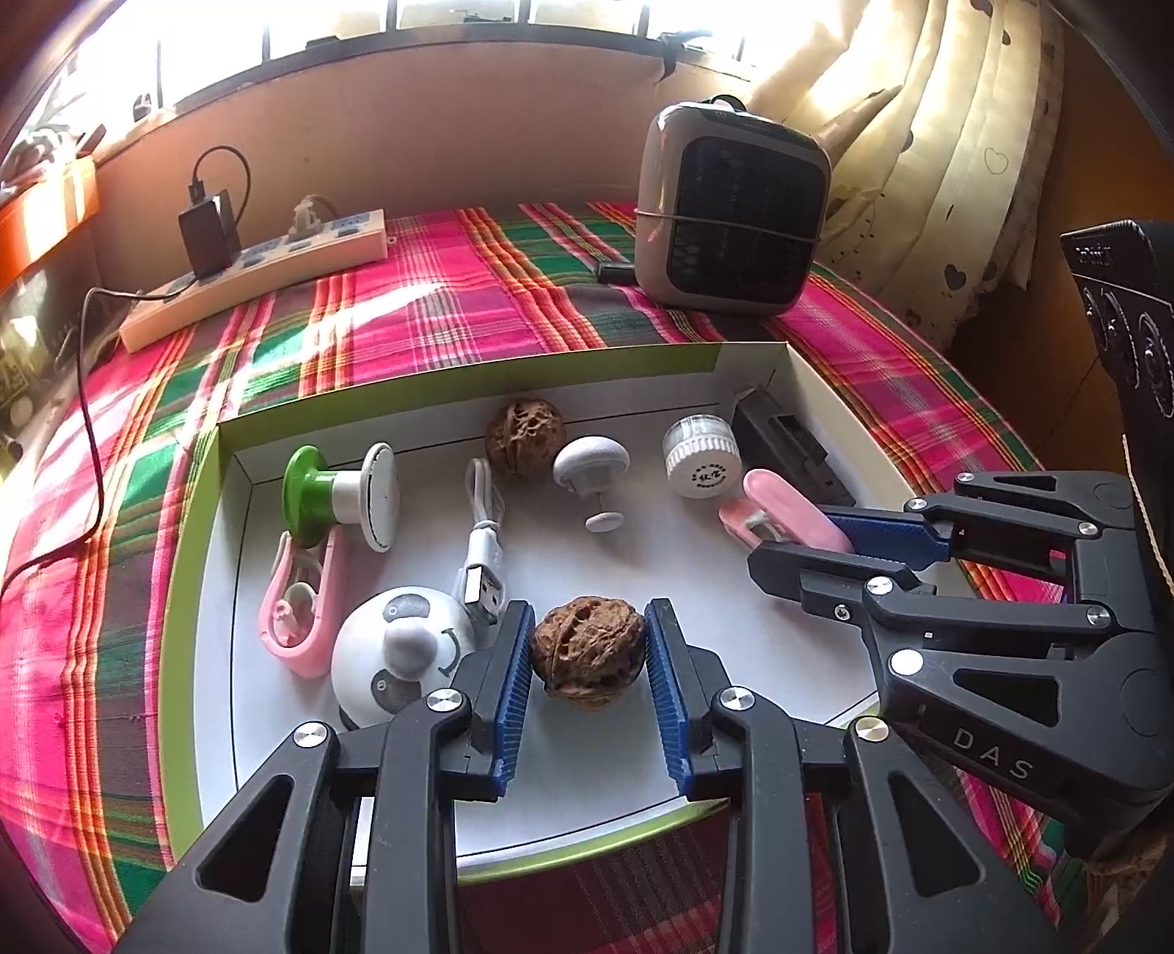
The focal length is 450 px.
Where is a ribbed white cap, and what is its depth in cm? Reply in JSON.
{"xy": [701, 459], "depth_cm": 14.8}
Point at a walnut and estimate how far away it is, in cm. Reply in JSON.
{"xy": [588, 650], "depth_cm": 9.9}
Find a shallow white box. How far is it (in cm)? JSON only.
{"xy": [221, 529], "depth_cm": 11.8}
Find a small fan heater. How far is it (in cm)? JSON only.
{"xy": [731, 210], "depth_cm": 20.5}
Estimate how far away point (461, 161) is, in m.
0.372
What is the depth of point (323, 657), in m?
0.105
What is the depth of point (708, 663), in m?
0.090
